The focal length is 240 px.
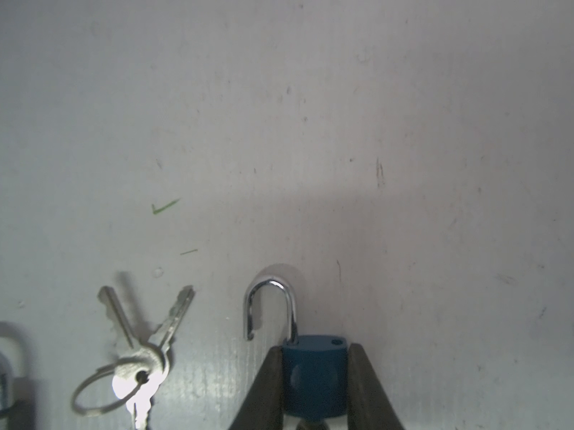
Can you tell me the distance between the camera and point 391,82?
96 mm

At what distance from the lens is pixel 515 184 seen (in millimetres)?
91

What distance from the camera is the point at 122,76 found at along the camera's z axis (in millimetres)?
104

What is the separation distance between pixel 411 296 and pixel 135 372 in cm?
11.5

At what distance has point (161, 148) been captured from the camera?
101 mm

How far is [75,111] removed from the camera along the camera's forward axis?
0.10m

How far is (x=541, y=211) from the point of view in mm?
90

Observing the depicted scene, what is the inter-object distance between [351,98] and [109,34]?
9.9 centimetres

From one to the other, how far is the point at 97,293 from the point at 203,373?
5.2 cm

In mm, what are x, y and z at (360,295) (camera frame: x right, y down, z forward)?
(30, 31, 94)

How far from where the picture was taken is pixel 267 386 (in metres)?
0.07

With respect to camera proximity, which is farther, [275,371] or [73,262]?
[73,262]

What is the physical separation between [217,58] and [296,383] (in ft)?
0.39

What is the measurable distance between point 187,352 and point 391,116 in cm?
12.2

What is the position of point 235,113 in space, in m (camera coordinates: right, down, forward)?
(-0.020, -0.038, 0.100)

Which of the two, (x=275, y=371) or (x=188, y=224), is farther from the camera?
(x=188, y=224)

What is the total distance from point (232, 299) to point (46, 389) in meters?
0.08

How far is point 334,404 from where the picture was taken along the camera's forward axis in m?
0.08

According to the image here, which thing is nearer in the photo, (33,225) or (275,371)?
(275,371)

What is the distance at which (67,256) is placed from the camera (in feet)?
0.34

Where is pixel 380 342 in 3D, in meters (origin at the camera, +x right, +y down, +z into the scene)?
(0.038, 0.049, 0.092)
